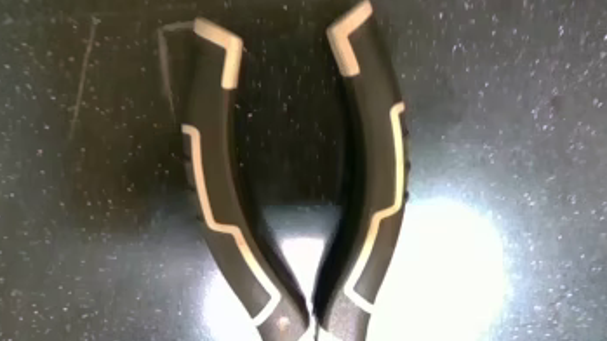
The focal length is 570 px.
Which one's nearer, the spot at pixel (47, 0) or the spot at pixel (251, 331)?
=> the spot at pixel (47, 0)
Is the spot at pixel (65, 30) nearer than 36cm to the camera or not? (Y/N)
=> Y
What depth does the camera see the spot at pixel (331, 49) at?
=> 15.4cm
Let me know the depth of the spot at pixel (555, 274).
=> 17.3cm
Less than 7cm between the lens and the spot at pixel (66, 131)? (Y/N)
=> N
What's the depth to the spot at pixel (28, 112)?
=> 14.9cm
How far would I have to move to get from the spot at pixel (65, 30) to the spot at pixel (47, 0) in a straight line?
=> 0.9cm
